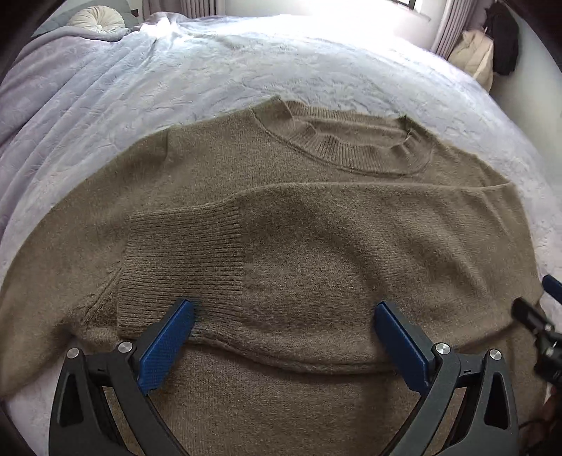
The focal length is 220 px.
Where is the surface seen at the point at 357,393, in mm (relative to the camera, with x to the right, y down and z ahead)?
(37, 75, 81)

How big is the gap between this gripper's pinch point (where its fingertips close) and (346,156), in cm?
9.9

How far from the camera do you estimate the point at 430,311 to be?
0.302 feet

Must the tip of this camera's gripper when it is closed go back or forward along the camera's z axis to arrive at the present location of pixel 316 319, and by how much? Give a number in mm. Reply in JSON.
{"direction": "back", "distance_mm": 37}

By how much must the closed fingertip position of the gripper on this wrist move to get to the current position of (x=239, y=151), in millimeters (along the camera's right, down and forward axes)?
(-27, -92, 2)

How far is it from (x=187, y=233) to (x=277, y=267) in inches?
1.99

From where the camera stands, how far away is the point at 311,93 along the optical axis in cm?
17.8

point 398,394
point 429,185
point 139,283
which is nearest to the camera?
point 398,394

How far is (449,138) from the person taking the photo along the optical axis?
177mm

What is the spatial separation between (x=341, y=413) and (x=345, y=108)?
0.223 m

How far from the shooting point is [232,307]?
0.097 m

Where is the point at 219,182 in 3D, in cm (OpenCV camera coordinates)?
(-3.6, -3.3, 12.1)

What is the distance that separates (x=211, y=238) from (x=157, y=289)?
0.133ft

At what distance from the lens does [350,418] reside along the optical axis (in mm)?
74

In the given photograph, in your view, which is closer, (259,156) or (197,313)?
(197,313)

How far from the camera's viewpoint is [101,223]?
4.60 inches

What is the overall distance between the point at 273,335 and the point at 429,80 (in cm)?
50.6

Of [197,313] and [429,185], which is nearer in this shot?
[197,313]

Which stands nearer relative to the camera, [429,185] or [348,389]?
[348,389]

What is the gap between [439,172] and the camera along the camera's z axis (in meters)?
0.134

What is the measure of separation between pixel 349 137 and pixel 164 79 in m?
0.285

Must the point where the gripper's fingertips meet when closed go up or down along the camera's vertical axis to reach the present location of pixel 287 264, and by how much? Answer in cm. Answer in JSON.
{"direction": "up", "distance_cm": 2.3}

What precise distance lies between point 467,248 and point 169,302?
0.176 metres

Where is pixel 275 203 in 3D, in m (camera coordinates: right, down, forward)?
(-0.003, -0.018, 0.109)

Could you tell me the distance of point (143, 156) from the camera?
13.4 cm

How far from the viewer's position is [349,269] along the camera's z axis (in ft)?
0.329

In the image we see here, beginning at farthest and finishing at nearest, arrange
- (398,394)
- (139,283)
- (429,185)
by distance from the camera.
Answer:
(429,185) > (139,283) > (398,394)
